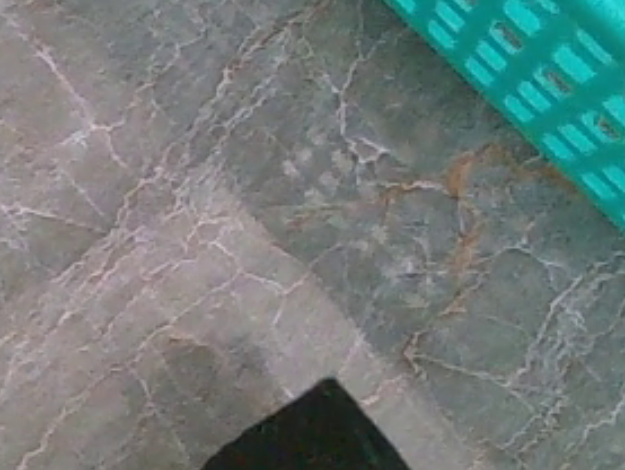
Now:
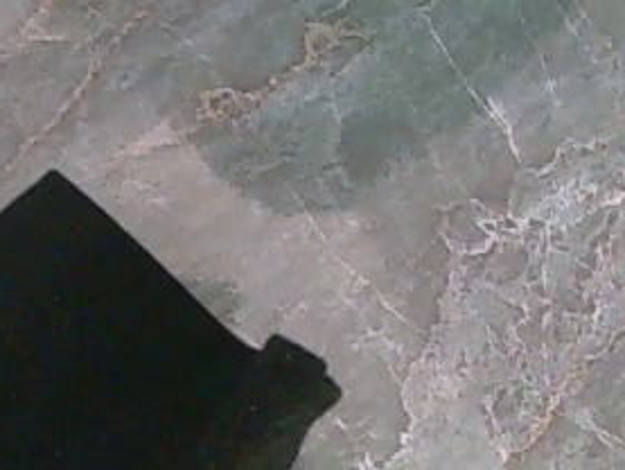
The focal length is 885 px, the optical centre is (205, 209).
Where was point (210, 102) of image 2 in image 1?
out of view
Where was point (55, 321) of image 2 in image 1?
out of view
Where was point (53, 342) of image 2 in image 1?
out of view
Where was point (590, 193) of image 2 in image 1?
out of view
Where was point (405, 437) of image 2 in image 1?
out of view
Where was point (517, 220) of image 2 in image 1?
out of view
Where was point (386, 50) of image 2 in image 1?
out of view
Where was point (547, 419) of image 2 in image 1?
out of view
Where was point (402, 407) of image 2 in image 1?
out of view
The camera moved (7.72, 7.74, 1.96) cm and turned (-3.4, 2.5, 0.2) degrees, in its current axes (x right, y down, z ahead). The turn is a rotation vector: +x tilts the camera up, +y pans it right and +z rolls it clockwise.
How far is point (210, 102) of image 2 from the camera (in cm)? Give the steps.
Match in image 1: out of view, so can't triangulate
Estimated depth ≈ 16.2 cm
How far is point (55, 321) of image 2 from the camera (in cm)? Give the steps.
Match in image 1: out of view, so can't triangulate
Estimated depth ≈ 15.4 cm
